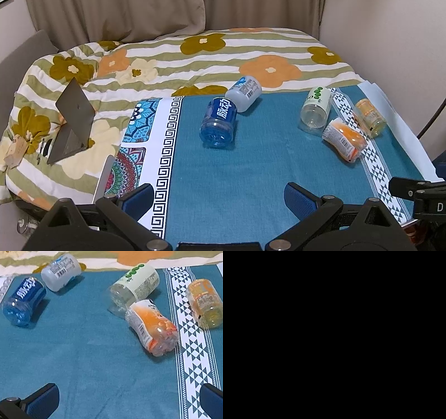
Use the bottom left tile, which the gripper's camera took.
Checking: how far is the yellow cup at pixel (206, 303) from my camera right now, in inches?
14.3 inches
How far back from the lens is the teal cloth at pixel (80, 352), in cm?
37.5 centimetres
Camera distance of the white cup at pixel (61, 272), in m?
0.439 metres
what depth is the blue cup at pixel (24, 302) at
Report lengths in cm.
38.3 centimetres
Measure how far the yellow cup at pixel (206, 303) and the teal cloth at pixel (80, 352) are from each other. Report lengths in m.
0.235 metres
